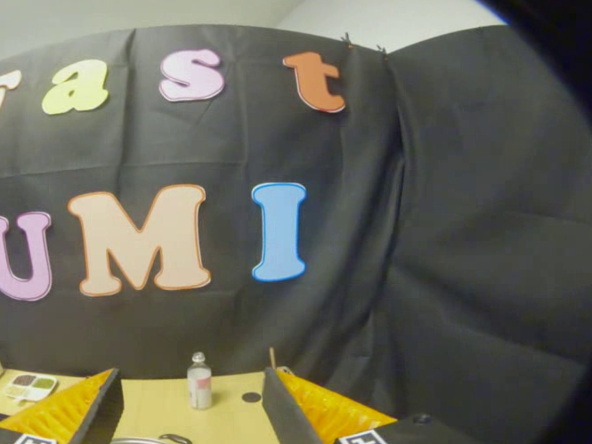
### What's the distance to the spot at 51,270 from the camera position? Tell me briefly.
Close to 57.3 cm.

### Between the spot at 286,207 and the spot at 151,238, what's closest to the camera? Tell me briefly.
That would be the spot at 151,238.

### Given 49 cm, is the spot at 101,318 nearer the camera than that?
No

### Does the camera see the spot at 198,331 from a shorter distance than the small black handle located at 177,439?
No

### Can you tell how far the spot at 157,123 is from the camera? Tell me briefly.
The depth is 71.4 cm.

